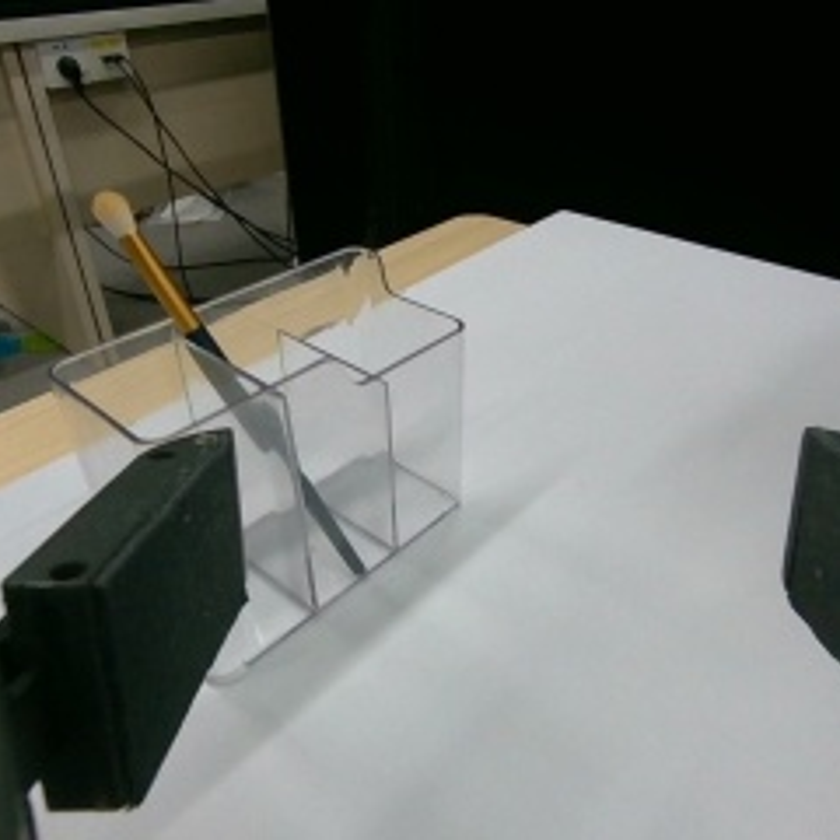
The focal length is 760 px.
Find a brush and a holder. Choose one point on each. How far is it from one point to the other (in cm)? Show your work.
Brush: pixel (201, 341), depth ≈ 25.1 cm
Holder: pixel (337, 376), depth ≈ 23.6 cm
Offset across the image ≈ 4.9 cm
Depth offset = 25.1 - 23.6 = 1.5 cm
Straight-line distance = √(offset across the image² + depth offset²) = √(4.9² + 1.5²) = 5.1 cm
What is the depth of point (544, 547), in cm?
30.8
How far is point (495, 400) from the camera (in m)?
0.398
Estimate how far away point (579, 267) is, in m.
0.543
